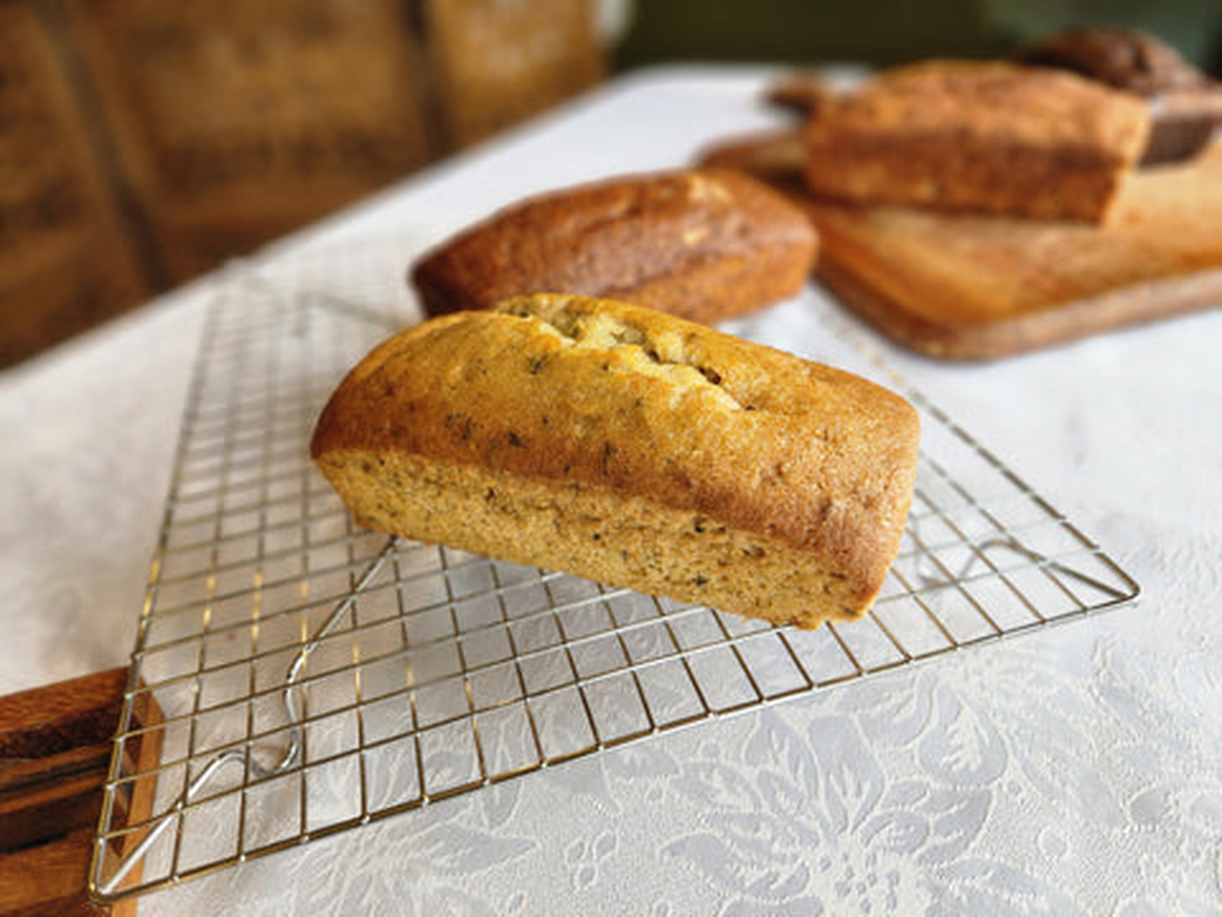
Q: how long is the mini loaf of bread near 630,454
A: approx. 137 millimeters
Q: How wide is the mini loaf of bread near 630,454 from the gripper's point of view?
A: approx. 64 millimeters
